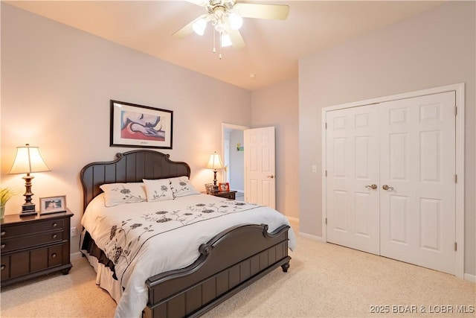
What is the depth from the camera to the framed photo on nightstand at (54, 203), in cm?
250.2
